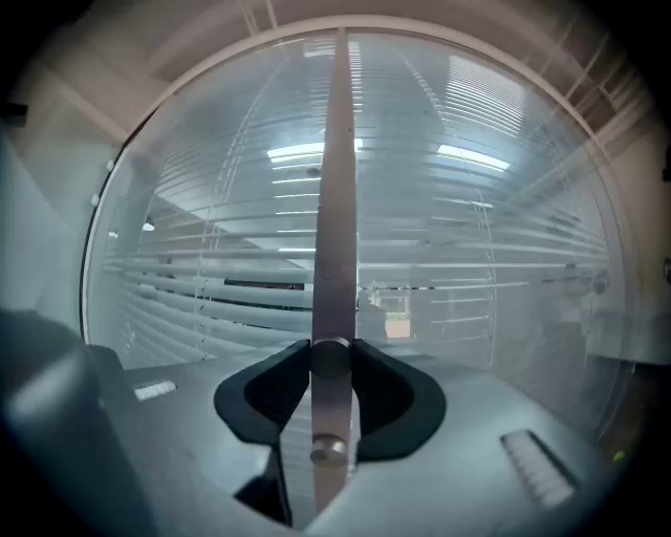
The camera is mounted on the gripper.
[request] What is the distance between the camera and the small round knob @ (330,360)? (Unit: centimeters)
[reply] Maybe 9.7 centimeters.
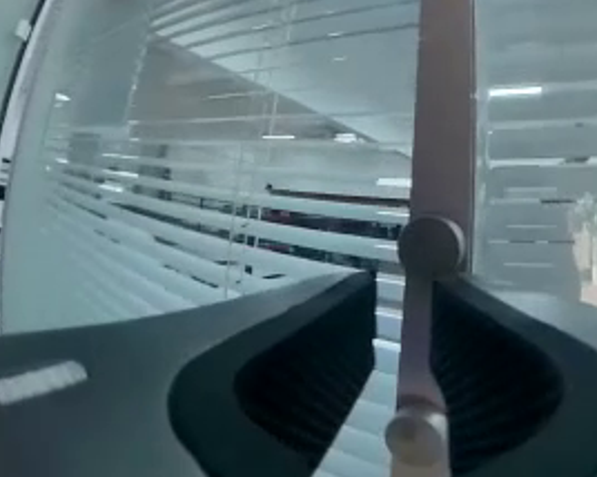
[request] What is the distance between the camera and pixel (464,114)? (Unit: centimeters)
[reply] Maybe 13.5 centimeters.
